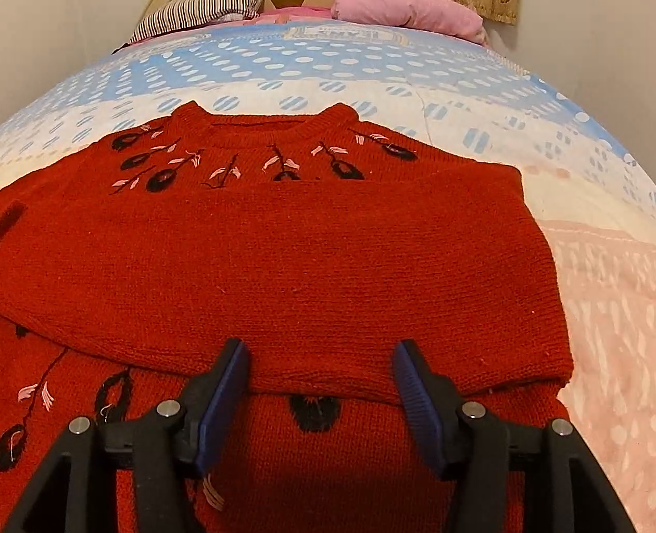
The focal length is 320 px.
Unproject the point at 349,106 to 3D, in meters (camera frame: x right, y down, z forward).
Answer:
(0.019, -0.140, 0.257)

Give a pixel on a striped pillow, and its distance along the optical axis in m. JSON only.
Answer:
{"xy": [201, 12], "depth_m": 0.974}

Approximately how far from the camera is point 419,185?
0.616 ft

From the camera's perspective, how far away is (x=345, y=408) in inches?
4.01

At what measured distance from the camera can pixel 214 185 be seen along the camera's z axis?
19.2 centimetres

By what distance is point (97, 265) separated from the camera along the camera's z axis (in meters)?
0.141

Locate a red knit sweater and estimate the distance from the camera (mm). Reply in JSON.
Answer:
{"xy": [264, 259], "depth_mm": 146}

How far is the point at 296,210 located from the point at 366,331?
0.081 m

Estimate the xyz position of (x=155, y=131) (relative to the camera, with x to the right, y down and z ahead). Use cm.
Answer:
(-15.7, -12.3, 24.5)

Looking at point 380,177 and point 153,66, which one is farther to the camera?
point 153,66

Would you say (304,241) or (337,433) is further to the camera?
(304,241)

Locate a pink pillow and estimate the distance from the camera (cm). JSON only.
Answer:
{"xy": [403, 10], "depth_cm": 78.7}

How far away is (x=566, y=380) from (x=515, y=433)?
0.174 feet

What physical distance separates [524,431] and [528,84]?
667 millimetres

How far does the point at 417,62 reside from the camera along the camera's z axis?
45.4 cm

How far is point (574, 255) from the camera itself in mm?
162

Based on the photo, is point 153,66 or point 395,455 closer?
point 395,455

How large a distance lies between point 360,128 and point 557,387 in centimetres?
22.7

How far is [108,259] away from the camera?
144 millimetres

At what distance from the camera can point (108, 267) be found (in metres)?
0.139
